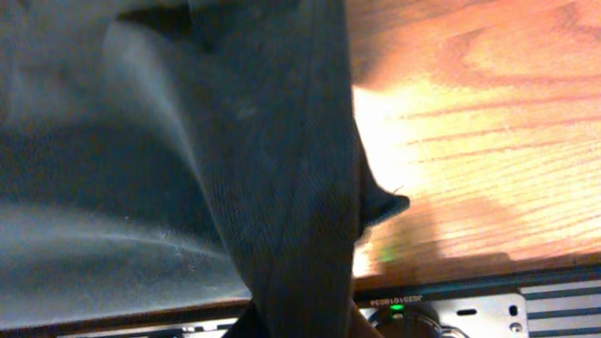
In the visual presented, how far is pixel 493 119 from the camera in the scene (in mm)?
230

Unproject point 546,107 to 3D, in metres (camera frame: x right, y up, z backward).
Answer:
(0.183, 0.044, -0.222)

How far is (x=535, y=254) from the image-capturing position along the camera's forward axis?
257mm

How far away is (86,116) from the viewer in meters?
0.240

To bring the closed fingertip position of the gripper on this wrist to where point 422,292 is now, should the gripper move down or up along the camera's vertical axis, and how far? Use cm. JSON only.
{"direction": "down", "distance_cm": 7.6}

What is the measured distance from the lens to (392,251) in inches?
10.93

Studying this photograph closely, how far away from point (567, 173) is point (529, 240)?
63 mm

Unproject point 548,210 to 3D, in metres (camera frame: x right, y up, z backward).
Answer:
(0.204, -0.035, -0.245)

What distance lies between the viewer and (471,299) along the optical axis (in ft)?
0.824

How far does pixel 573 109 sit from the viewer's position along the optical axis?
220 mm

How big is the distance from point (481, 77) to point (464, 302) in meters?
0.183

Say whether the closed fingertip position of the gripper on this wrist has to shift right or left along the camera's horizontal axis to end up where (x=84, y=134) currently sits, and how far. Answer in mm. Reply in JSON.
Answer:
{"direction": "left", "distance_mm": 168}

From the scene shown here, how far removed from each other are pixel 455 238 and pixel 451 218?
2.0cm

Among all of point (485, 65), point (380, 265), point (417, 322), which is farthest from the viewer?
point (380, 265)

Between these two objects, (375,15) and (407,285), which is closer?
(375,15)

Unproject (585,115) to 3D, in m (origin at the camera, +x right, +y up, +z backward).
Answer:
(0.210, 0.038, -0.220)

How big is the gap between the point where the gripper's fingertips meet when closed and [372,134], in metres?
0.176

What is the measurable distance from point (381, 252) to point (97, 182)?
9.64 inches

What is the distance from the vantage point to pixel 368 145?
0.251 metres

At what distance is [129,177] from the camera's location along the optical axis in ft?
0.749

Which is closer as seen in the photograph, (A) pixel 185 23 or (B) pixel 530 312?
(A) pixel 185 23

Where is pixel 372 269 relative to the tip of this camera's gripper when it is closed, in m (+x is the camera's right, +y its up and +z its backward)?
(0.071, -0.062, -0.193)

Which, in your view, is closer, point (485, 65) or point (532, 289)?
point (485, 65)

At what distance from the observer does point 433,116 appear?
0.777ft

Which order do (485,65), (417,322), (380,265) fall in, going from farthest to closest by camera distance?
(380,265) > (417,322) > (485,65)

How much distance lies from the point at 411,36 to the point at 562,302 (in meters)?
0.256

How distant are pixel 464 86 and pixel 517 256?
0.156 meters
